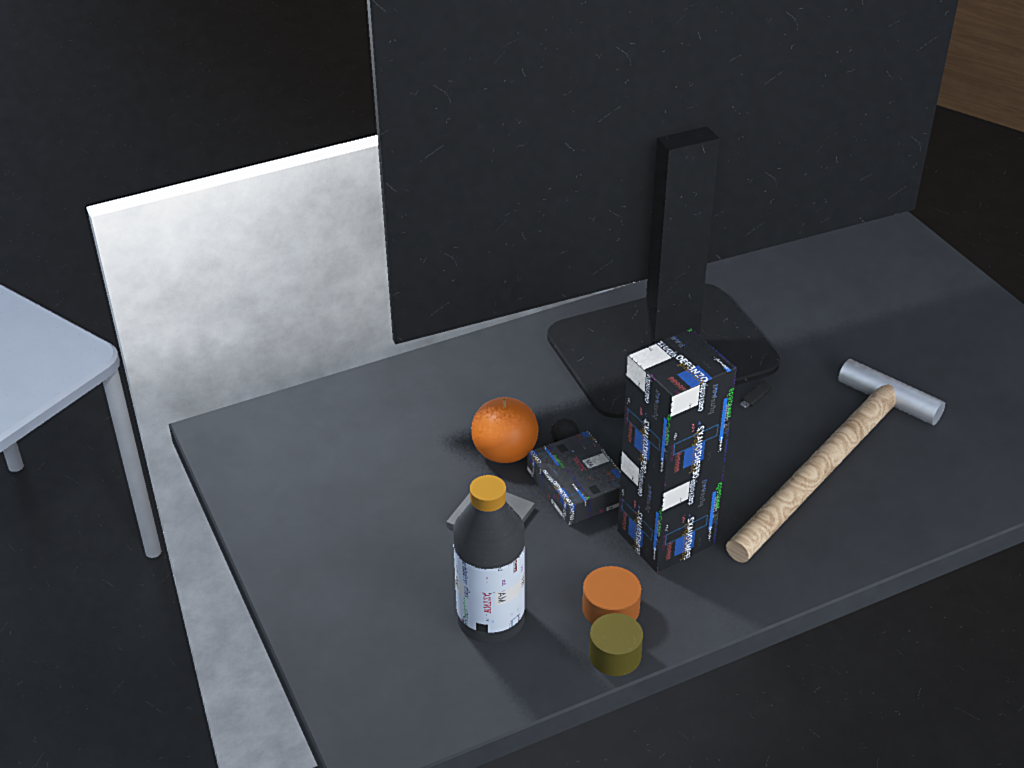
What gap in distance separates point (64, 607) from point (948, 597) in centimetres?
154.0

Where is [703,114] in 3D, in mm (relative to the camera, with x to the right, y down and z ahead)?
(187, -263, 1407)

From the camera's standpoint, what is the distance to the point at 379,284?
174.3 cm

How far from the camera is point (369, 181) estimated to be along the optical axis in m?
1.647

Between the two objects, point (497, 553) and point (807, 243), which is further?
point (807, 243)

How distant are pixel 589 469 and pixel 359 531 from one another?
231mm

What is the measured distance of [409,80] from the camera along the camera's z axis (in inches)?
49.42

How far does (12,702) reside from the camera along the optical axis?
7.741 feet

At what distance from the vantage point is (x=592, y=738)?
230.0cm

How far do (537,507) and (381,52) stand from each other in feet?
1.520

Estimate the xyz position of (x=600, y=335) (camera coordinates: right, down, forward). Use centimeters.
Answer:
(9.8, -5.4, 160.0)

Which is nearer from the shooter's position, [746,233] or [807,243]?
[746,233]

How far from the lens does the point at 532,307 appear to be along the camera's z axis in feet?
4.837

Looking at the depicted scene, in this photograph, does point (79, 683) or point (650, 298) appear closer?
point (650, 298)

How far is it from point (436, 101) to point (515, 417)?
0.326 m

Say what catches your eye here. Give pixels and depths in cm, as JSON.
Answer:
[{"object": "ball", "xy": [563, 429], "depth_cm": 145.9}]

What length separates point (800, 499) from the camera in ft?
4.575

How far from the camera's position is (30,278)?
10.644 feet
